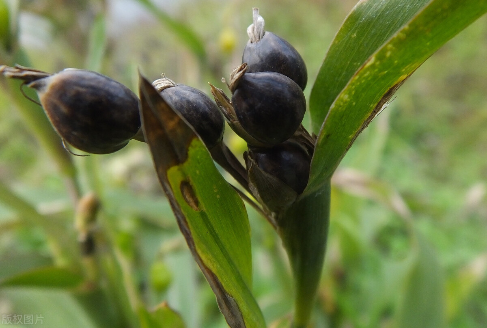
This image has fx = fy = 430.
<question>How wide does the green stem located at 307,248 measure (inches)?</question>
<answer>The span of the green stem located at 307,248 from edge to edge is 0.2 inches.</answer>
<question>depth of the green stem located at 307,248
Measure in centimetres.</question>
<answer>Relative to the camera, the green stem located at 307,248 sits at a depth of 4.9 centimetres.</answer>
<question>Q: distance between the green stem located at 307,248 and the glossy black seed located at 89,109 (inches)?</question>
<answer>From the green stem located at 307,248 to the glossy black seed located at 89,109 it is 1.1 inches.</answer>
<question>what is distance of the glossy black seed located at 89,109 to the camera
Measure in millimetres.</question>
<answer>The distance between the lens and the glossy black seed located at 89,109 is 37 millimetres.</answer>
